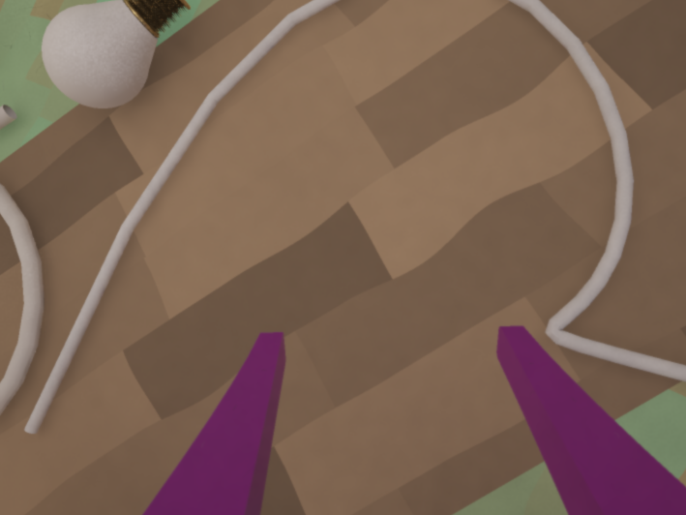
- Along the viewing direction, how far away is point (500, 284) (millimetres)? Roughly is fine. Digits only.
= 171
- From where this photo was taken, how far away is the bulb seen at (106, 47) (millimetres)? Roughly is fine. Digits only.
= 185
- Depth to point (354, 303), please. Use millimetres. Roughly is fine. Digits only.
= 181
